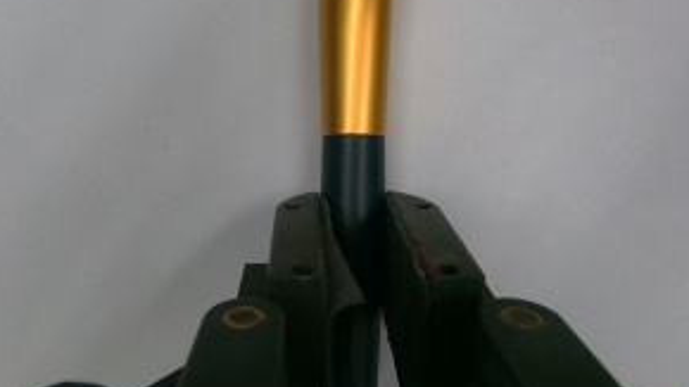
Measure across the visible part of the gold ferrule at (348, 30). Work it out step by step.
Actual span ≈ 1.1 cm
Edges: (321, 30), (388, 30)
Span in pixels = 388 - 321 = 67 px
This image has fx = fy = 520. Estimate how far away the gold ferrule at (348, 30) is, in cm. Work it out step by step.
Depth = focal length * actual span / span in pixels = 520 * 1.1 / 67 = 8.5 cm
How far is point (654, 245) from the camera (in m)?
0.108
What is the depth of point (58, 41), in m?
0.112
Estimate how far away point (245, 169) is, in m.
0.111
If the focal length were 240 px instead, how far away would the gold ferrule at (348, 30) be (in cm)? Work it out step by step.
Depth = focal length * actual span / span in pixels = 240 * 1.1 / 67 = 3.9 cm
